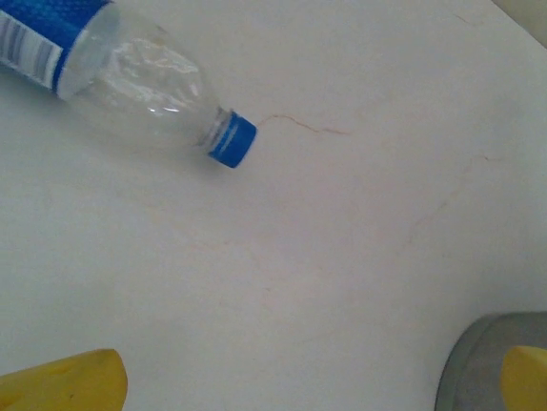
<question>If the photo were cut along a vertical line running between the blue cap near <233, 145> and the blue-capped bottle near <107, 61>, which piece would hold the blue-capped bottle near <107, 61>, the right or left one?
(A) right (B) left</question>
<answer>B</answer>
<question>Discarding the one that sits lower in the picture, which of the blue cap near <233, 145> or the blue-capped bottle near <107, 61> is kept?
(A) the blue-capped bottle (B) the blue cap</question>
<answer>A</answer>
<question>If you slide a card upward over the picture from the bottom, which of the blue-capped bottle near <107, 61> or the blue cap near <233, 145> disappears later?
(A) the blue-capped bottle (B) the blue cap</question>
<answer>A</answer>
<question>Suppose a straight sweep across the picture passes the blue cap near <233, 145> and then the blue-capped bottle near <107, 61>. Does it end on the right or left side?
(A) right (B) left</question>
<answer>B</answer>
